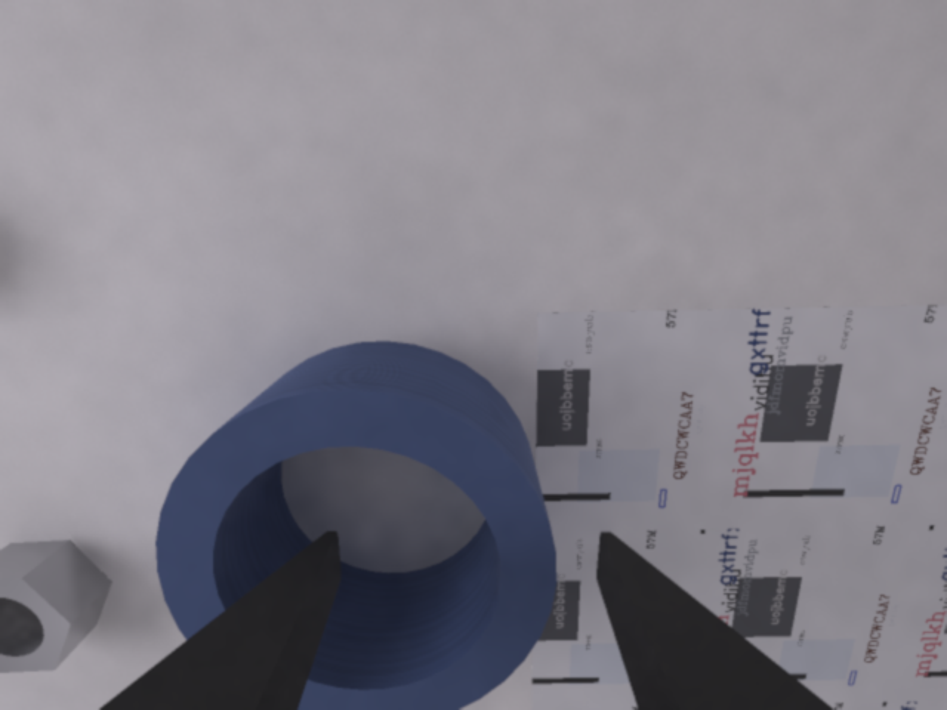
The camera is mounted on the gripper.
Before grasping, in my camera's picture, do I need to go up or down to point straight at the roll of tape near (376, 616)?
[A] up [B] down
[B] down
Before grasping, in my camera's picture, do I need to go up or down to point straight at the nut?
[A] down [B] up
[A] down
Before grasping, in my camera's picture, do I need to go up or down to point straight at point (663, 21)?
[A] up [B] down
[A] up
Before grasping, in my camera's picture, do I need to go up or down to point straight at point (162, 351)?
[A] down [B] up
[B] up
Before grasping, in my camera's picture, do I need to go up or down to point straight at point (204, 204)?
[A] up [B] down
[A] up
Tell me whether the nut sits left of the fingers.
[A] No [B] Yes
[B] Yes
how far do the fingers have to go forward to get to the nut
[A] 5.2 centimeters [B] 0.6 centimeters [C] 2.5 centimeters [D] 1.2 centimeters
[C] 2.5 centimeters
